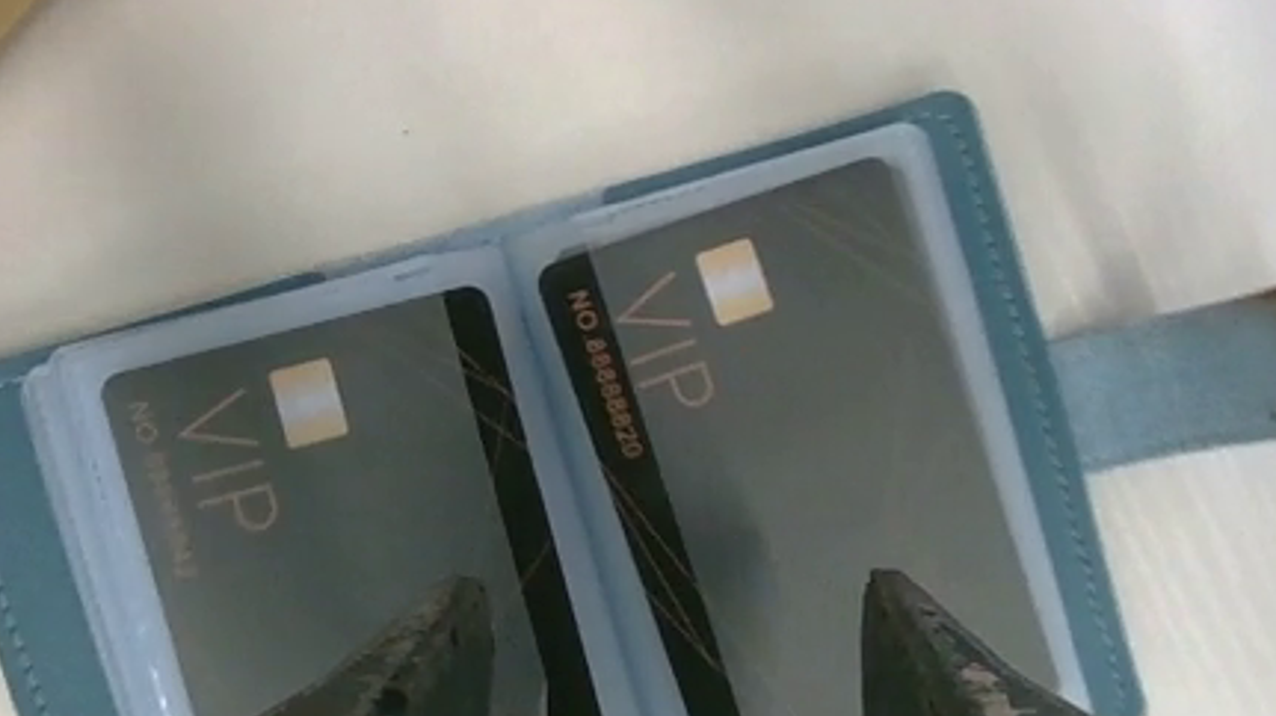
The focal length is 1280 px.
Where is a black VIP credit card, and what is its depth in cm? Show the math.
Pixel: (750, 329)
Opposite edges: (629, 543), (977, 427)
Apparent span = sqrt((977 - 629)^2 + (543 - 427)^2) = 367 px
Actual span: about 5.4 cm
Distance from the camera = focal length * actual span / apparent span = 1280 * 5.4 / 367 = 18.8 cm
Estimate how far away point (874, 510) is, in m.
0.188
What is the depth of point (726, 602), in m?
0.186
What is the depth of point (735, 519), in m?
0.186
